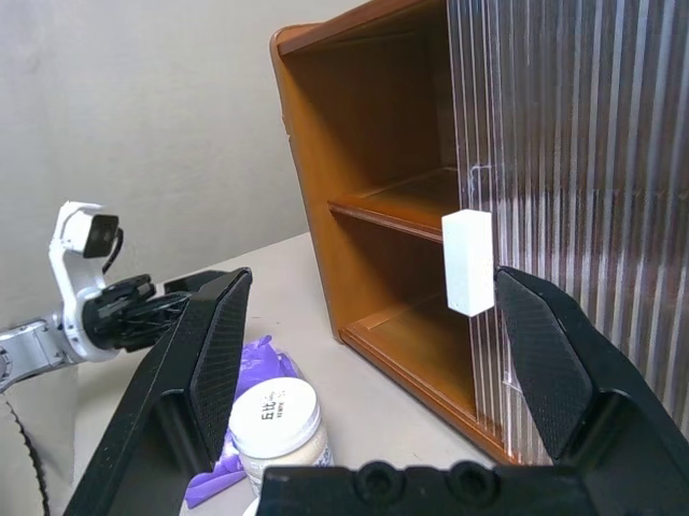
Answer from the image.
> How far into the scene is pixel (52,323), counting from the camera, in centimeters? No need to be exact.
36 cm
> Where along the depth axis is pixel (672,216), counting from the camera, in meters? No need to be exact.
0.16 m
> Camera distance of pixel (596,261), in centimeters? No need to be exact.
19 cm
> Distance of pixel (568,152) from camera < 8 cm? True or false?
false
